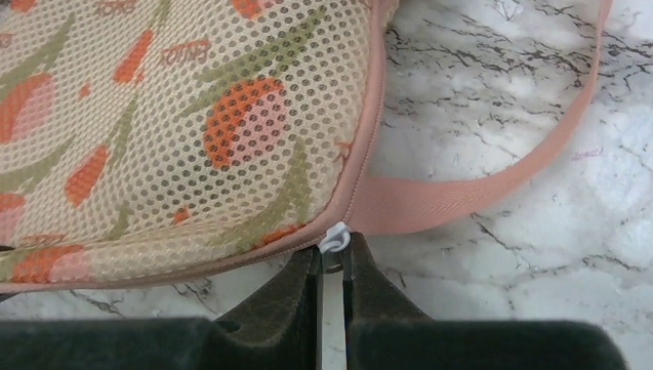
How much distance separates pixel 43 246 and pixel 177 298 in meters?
0.079

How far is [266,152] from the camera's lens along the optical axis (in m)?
0.129

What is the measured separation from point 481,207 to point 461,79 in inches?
2.03

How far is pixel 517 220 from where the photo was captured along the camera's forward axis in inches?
6.45

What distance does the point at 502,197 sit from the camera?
6.54 inches

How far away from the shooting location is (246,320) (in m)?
0.077

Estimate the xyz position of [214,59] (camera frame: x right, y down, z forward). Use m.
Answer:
(-0.033, -0.037, 0.134)

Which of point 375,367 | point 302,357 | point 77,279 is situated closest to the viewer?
point 375,367

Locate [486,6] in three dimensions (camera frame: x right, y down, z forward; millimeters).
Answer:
(64, -71, 173)

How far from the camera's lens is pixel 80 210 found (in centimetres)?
14.5

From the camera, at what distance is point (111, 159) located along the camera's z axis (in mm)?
145

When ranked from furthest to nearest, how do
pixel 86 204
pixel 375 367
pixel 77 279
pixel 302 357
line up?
pixel 86 204, pixel 77 279, pixel 302 357, pixel 375 367

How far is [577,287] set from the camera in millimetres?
155

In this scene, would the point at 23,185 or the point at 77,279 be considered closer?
the point at 77,279

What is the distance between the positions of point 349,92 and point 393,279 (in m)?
0.084

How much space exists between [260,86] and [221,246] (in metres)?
0.047

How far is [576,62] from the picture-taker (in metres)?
0.160

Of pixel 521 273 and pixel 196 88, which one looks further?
pixel 521 273

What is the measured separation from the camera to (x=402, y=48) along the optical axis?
0.602ft

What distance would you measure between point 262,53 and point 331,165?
0.130 feet

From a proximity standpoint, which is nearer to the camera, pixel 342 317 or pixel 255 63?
pixel 342 317

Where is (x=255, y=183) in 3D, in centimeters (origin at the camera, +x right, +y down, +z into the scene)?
(-2.0, 0.0, 12.8)

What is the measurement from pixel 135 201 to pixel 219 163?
0.029 meters
